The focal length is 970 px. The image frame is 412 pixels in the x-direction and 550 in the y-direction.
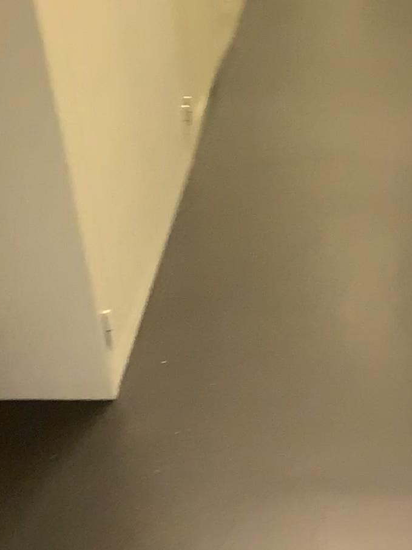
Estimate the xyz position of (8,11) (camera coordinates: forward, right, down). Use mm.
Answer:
(1563, -321, -428)

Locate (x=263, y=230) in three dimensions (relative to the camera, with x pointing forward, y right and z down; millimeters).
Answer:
(2500, 149, -115)

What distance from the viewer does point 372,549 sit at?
1.65 meters

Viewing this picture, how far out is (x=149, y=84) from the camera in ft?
7.65

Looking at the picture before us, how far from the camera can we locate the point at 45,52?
1.62 m

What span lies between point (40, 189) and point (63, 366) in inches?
16.1

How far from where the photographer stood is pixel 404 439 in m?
1.84

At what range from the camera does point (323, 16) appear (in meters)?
3.76

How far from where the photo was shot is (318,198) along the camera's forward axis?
2.60m

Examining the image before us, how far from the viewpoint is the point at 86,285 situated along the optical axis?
1888mm

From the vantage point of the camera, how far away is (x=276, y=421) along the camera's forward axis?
1.93 meters

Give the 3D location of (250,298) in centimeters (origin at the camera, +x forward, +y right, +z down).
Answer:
(227, 10, 5)

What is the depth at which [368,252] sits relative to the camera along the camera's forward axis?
236 cm
